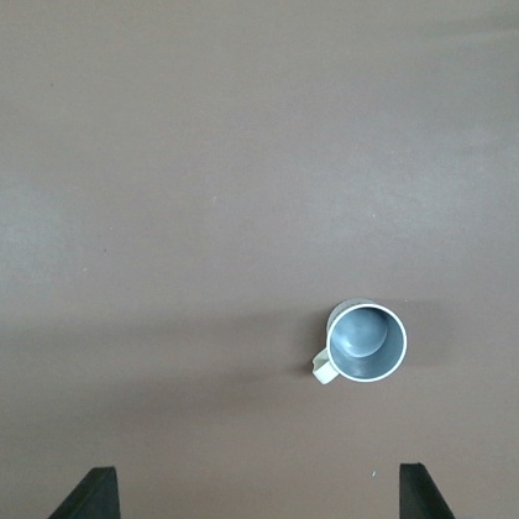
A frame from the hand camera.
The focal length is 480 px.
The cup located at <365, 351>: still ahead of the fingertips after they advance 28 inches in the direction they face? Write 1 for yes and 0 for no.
0
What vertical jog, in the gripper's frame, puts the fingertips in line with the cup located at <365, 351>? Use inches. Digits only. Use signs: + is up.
-2.2
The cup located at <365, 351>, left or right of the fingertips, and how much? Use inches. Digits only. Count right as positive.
4.1
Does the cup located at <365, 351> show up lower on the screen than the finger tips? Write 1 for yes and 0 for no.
0
